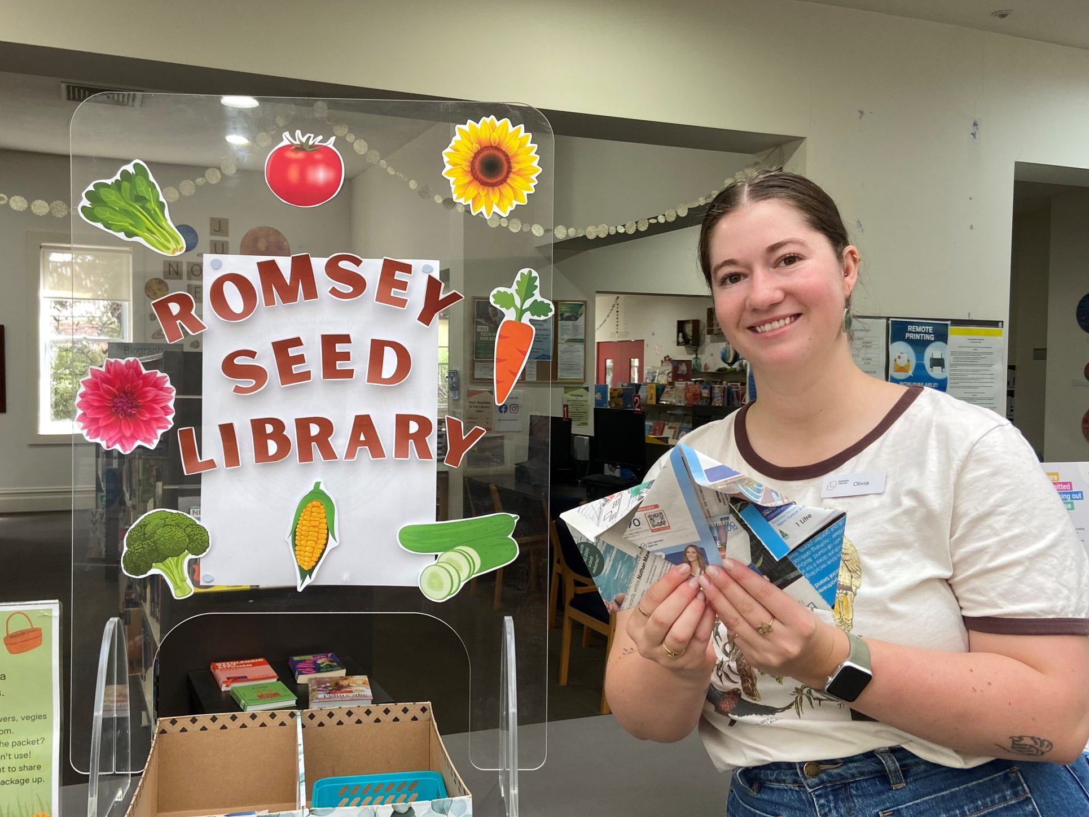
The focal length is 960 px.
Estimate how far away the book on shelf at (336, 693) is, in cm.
216.0
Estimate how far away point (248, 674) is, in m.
2.416
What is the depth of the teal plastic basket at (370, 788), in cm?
131.2
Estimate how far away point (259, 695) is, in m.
2.133
